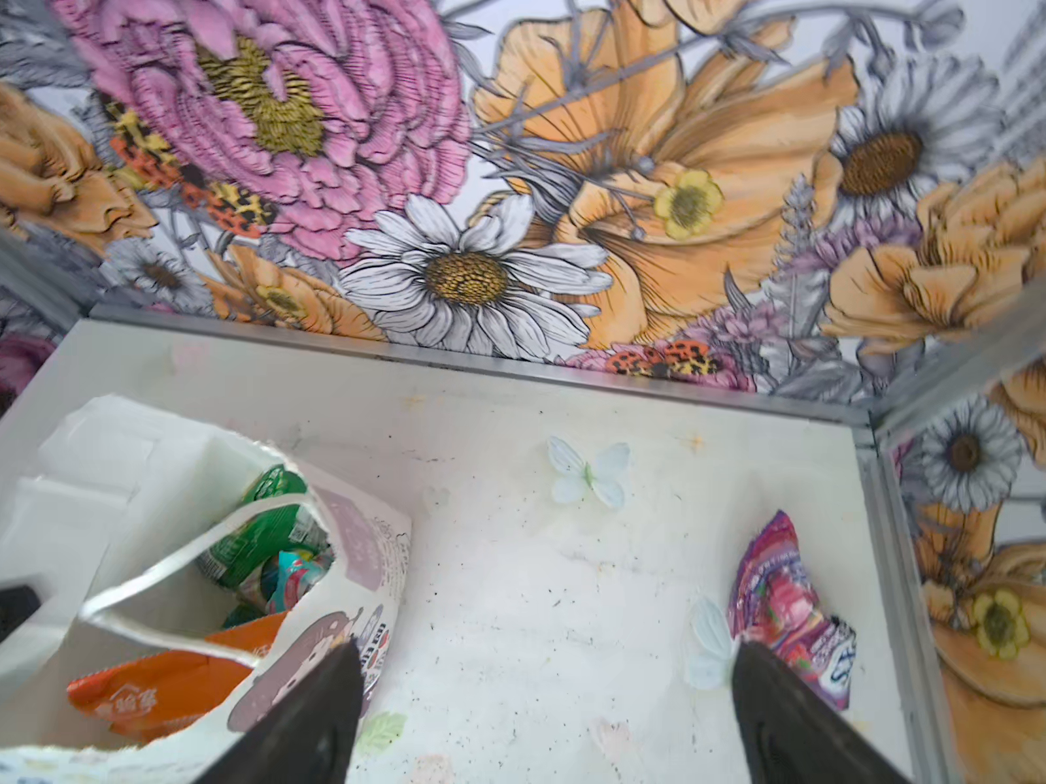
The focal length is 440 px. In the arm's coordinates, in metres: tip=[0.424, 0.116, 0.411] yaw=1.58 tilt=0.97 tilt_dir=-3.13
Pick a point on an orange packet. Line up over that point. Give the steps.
Orange packet: pixel (152, 695)
Going straight down, the gripper lands at: (543, 671)
Offset right in the image ~ -0.222 m
Offset up in the image ~ -0.011 m
Image right, in the arm's axes = (cos(yaw), sin(yaw)) = (cos(1.58), sin(1.58)) = (-0.009, 1.000)
Image up, in the arm's axes = (-sin(yaw), cos(yaw)) = (-1.000, -0.009)
Move = offset right * image right + offset up * image up = -0.222 * (-0.009, 1.000) + (-0.011) * (-1.000, -0.009) = (0.013, -0.222) m
Goal = tip + move = (0.424, 0.116) + (0.013, -0.222) = (0.437, -0.106) m
Length of the move = sqrt(0.013**2 + (-0.222)**2) = 0.222 m
Lined up before the move (within 0.02 m)? 0.222 >= 0.02, so no
